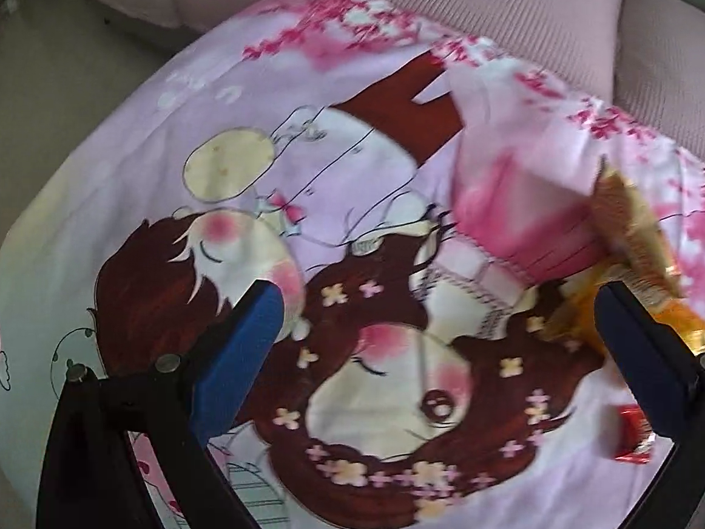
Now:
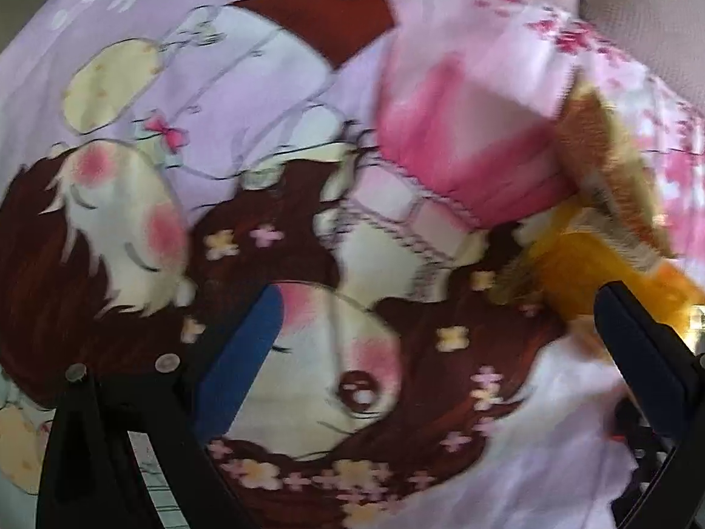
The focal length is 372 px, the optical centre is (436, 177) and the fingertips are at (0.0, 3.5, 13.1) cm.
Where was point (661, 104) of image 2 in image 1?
[684, 172]
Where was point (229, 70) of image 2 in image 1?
[335, 162]
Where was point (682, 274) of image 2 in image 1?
[689, 309]
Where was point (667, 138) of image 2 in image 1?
[690, 202]
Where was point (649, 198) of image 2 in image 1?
[662, 253]
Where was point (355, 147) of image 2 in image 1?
[437, 224]
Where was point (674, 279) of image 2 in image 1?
[679, 311]
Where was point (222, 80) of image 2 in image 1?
[330, 170]
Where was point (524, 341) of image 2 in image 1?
[568, 370]
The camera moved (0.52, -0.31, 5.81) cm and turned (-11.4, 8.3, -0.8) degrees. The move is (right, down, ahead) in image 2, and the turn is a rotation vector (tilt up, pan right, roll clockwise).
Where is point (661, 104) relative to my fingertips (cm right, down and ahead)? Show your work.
Match in image 1: (684, 172)
Lens distortion: too large to triangulate
Depth ≈ 27.4 cm
Right of the camera ≈ 19.3 cm
Down from the camera ≈ -6.2 cm
From the fingertips = (right, down, depth) − fingertips = (19.3, -6.2, 27.4) − (0.0, 3.5, 13.1) = (19.3, -9.7, 14.3) cm
Would closing now pinch that exact spot? no
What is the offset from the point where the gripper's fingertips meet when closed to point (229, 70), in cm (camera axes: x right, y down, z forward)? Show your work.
Match in image 1: (335, 162)
Lens distortion: too large to triangulate
Depth ≈ 16.2 cm
Right of the camera ≈ -10.5 cm
Down from the camera ≈ -5.4 cm
From the fingertips = (right, down, depth) − fingertips = (-10.5, -5.4, 16.2) − (0.0, 3.5, 13.1) = (-10.5, -8.9, 3.1) cm
Would closing now pinch that exact spot? no
